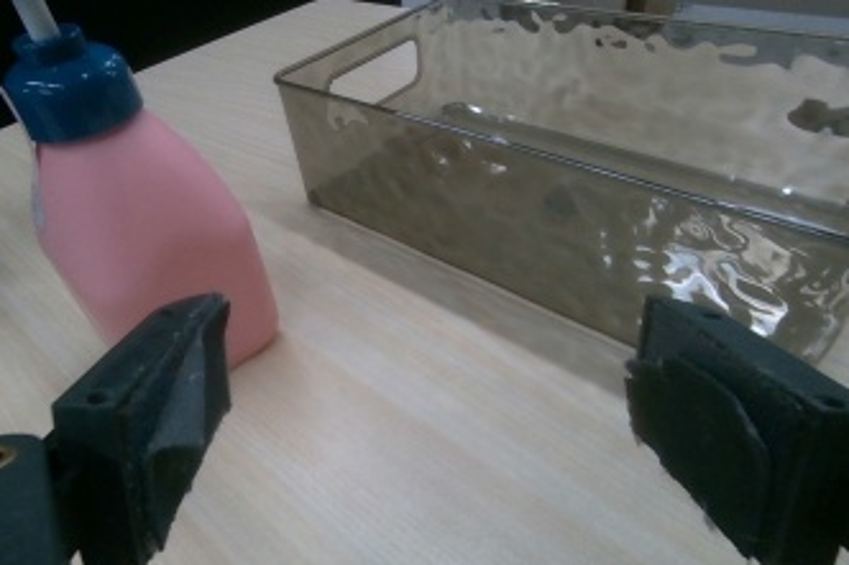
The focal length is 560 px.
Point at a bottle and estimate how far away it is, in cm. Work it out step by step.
Location: (141, 226)
Edges: (36, 233), (175, 134)
Size in pixels = sqrt((175 - 36)^2 + (233 - 134)^2) = 171 px
True size ≈ 5.7 cm
Depth = focal length * true size / size in pixels = 560 * 5.7 / 171 = 18.7 cm
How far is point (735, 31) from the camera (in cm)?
26.9
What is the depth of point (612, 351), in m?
0.227
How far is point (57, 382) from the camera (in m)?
0.252
